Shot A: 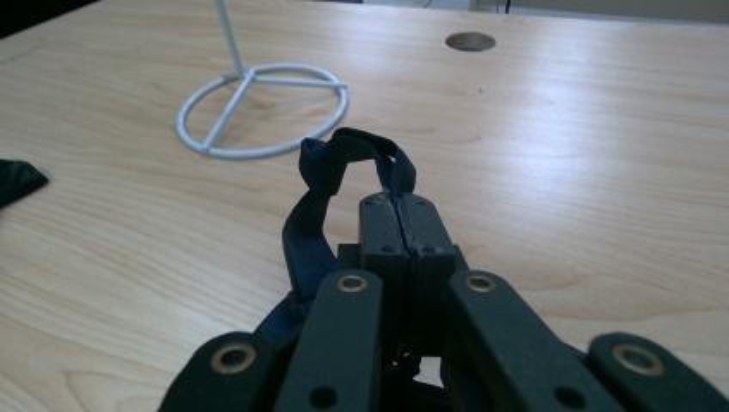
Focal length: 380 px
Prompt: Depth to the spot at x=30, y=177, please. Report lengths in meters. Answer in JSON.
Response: {"result_m": 0.247}

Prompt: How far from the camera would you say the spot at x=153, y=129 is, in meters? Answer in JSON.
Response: {"result_m": 0.294}

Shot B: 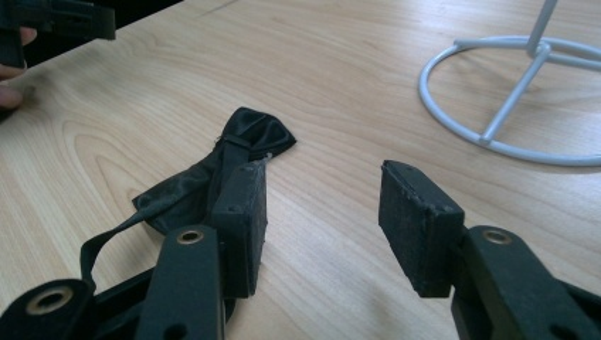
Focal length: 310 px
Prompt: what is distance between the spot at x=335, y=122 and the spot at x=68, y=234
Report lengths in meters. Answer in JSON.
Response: {"result_m": 0.169}

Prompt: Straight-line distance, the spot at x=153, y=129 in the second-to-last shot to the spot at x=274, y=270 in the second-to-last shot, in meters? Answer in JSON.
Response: {"result_m": 0.182}

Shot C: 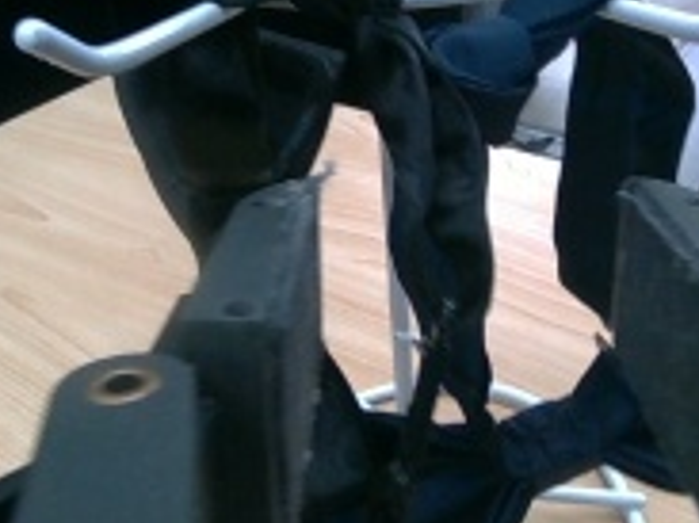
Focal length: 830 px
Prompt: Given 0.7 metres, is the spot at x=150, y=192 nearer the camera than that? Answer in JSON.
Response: {"result": true}

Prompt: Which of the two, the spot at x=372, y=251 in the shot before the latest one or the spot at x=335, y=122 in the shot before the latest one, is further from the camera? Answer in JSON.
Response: {"result": "spot at x=335, y=122 in the shot before the latest one"}

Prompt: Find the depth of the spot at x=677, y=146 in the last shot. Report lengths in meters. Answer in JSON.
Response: {"result_m": 0.133}

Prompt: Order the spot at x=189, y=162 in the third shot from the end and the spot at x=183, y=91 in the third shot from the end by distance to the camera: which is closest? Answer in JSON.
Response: {"result": "spot at x=189, y=162 in the third shot from the end"}

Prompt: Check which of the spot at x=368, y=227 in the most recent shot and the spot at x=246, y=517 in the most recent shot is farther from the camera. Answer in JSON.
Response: {"result": "spot at x=368, y=227 in the most recent shot"}

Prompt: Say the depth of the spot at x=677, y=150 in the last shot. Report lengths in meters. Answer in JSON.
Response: {"result_m": 0.134}

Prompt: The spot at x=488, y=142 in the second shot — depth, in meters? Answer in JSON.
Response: {"result_m": 0.168}

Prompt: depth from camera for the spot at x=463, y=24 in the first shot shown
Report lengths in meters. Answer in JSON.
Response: {"result_m": 0.405}

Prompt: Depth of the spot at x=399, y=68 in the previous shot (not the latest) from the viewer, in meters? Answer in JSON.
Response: {"result_m": 0.237}

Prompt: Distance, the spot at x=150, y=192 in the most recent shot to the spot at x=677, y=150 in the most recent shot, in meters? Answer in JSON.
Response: {"result_m": 0.389}

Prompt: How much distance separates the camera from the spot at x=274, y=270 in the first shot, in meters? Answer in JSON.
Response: {"result_m": 0.194}

